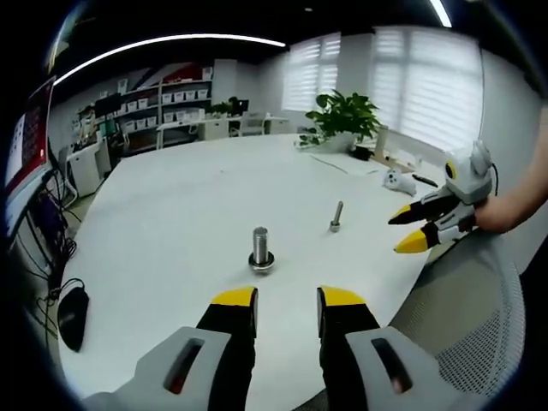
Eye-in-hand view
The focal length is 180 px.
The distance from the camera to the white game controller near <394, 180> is 550mm.
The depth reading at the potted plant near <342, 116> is 854mm.
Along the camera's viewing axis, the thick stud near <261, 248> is 227mm out.
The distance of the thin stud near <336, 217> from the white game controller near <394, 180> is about 379mm.
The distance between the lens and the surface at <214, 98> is 4565mm.
